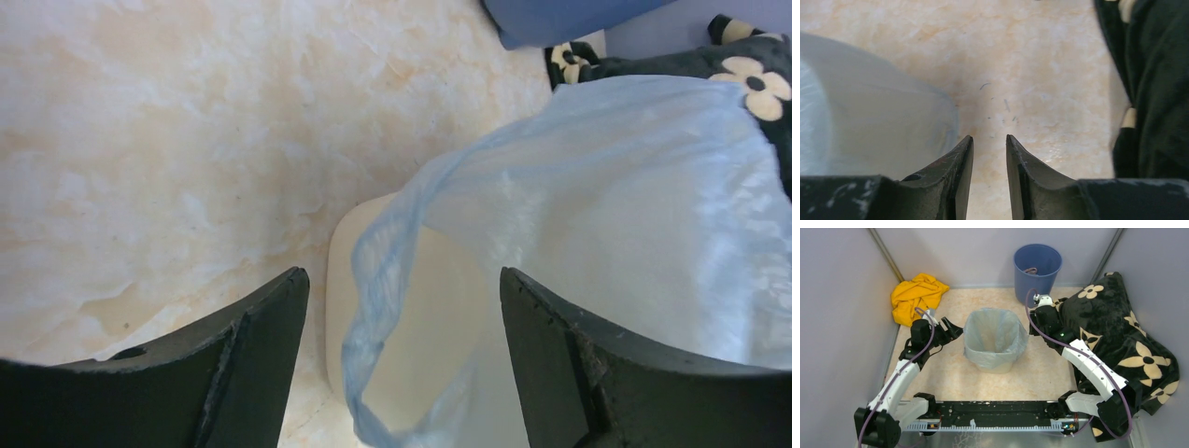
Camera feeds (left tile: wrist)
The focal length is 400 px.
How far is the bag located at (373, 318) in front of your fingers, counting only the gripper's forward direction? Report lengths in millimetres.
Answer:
Something like 18 mm.
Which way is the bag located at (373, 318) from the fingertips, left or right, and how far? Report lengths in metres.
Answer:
Should be 0.015 m left.
